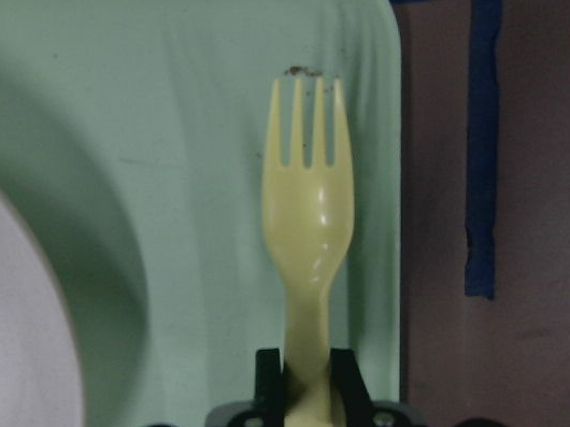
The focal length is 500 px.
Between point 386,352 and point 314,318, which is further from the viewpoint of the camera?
point 386,352

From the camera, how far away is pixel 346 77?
0.16 metres

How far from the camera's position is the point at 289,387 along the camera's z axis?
14.5cm

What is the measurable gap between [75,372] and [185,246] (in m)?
0.05

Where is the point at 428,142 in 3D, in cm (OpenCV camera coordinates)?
(4.7, -2.3, 16.5)

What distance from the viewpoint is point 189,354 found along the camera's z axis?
6.89 inches

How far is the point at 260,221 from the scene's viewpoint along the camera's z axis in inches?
6.60

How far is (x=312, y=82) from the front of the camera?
154 millimetres

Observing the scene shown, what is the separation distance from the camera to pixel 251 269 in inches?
6.72

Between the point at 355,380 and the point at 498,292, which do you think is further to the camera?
the point at 498,292

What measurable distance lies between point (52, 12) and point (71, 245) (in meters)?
0.07

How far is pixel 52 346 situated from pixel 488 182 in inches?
6.02

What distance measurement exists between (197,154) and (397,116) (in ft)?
0.21

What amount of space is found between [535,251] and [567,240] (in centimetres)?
1.1

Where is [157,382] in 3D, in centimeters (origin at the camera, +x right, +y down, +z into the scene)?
(-4.5, 6.0, 17.6)

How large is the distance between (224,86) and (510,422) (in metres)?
0.16

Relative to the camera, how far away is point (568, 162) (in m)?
0.17

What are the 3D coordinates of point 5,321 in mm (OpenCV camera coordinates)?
(-93, 36, 164)

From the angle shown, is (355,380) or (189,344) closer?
(355,380)

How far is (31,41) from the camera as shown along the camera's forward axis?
151mm

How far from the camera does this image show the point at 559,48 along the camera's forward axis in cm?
16.1
